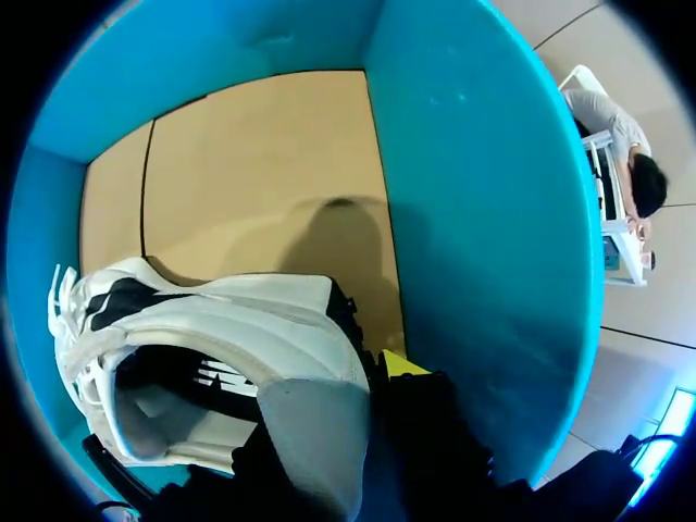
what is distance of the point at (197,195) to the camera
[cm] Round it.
13 centimeters, roughly.
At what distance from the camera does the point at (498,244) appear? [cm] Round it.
Maybe 7 centimeters.
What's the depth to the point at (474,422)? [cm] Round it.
The camera is 8 centimeters from the point at (474,422).
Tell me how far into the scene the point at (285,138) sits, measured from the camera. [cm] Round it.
About 14 centimeters from the camera.
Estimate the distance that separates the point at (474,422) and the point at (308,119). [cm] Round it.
About 22 centimeters.
